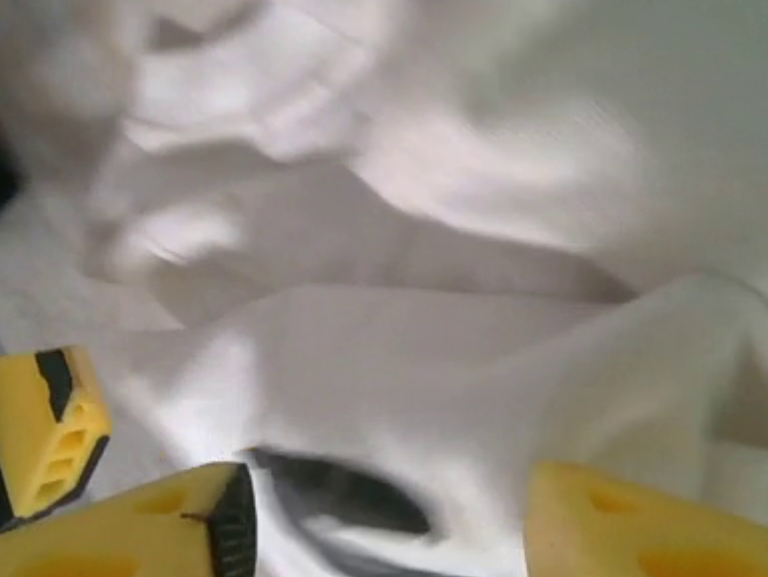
how much do i slide the jaws over and up or down so they're lined up on the cream t-shirt at <543, 18>
No need to be exact.
right by 28 mm, up by 42 mm
How far does the hand need to go straight ahead to be even with the cream t-shirt at <543, 18>? No need to be exact.
69 mm
